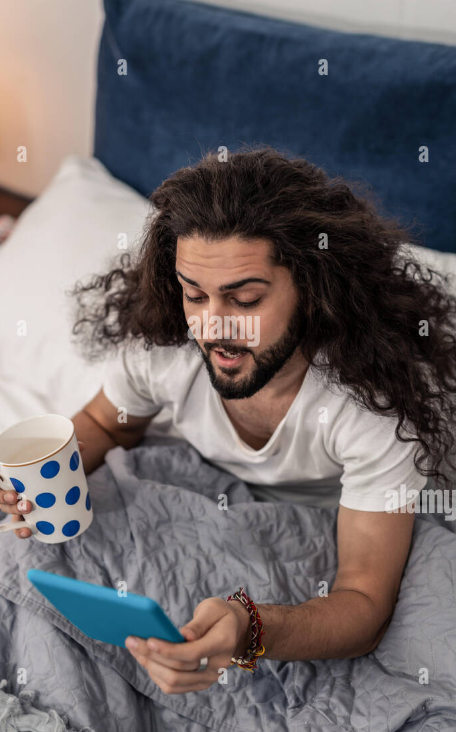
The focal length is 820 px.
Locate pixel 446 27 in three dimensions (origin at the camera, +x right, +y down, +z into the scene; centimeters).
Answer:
(40, -61, 149)

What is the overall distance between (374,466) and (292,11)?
3.34ft

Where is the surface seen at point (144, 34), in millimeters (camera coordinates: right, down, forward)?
(-168, -671, 1659)

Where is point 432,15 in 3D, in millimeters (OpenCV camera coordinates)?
(371, -637, 1491)

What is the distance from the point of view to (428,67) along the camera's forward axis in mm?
1390

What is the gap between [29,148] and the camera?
2352 millimetres

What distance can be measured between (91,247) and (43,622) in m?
0.81

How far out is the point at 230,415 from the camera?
1.26 meters

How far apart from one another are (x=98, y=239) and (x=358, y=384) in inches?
29.0

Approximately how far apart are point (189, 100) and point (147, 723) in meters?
1.14

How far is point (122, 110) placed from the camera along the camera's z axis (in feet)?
5.75

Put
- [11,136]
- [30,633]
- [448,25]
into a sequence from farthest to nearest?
[11,136] > [448,25] > [30,633]

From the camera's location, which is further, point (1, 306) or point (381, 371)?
point (1, 306)

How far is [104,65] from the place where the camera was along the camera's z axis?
5.80 ft

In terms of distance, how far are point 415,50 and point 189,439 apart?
2.54ft

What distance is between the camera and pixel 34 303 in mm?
1617

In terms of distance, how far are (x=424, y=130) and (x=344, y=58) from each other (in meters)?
0.20

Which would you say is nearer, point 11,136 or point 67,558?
point 67,558

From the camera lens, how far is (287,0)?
5.42 feet

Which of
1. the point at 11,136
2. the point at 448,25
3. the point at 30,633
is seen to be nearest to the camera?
the point at 30,633

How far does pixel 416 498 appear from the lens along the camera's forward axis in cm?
111

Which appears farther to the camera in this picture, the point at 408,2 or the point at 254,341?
the point at 408,2

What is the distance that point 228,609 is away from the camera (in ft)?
2.81
